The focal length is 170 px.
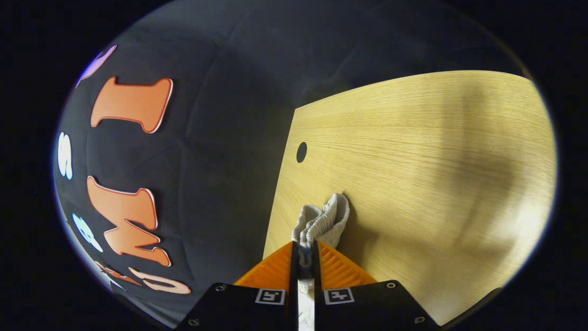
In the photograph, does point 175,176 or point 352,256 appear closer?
point 352,256

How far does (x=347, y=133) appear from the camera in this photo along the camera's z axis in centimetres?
26.2

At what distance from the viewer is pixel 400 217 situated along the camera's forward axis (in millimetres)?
149

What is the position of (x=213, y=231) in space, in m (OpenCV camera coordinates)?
(-0.243, 0.217, 0.427)

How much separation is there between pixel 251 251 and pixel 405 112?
24.07 inches

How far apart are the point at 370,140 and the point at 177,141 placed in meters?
0.41

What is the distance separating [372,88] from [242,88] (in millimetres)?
315

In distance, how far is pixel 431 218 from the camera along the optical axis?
0.374 ft

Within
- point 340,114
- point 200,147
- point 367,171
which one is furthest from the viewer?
point 200,147

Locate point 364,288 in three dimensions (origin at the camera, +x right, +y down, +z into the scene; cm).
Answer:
(3.6, 7.3, 6.0)

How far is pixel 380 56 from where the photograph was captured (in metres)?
0.38

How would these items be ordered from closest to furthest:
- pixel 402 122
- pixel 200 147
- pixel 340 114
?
pixel 402 122 < pixel 340 114 < pixel 200 147

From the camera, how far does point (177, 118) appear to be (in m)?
0.32

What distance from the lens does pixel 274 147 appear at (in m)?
0.47

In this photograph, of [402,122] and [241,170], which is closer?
[402,122]

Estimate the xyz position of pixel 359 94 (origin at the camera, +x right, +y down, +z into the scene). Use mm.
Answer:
(110, -140, 251)

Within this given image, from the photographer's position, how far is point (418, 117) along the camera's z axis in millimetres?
144

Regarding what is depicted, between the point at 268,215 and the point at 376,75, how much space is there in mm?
629

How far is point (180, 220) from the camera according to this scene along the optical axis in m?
0.37

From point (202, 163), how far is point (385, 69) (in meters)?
0.63

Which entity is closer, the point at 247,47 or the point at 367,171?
the point at 367,171

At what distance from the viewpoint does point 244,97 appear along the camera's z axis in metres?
0.39

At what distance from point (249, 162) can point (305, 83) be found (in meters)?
0.31
